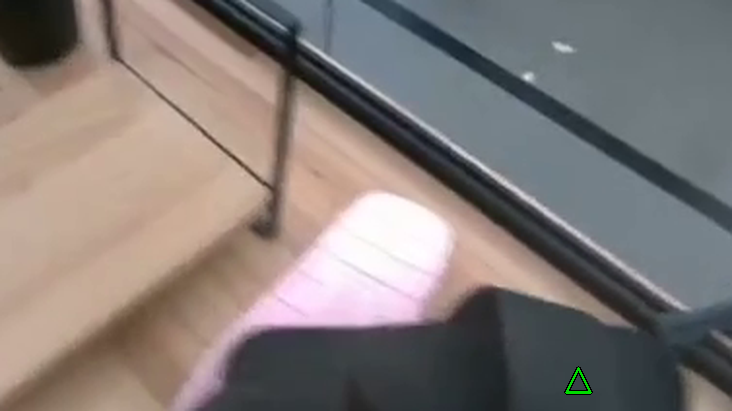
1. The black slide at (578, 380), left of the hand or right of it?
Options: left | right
right
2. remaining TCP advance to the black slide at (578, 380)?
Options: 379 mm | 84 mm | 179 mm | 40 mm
179 mm
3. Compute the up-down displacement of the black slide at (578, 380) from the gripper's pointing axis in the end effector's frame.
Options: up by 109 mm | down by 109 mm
down by 109 mm
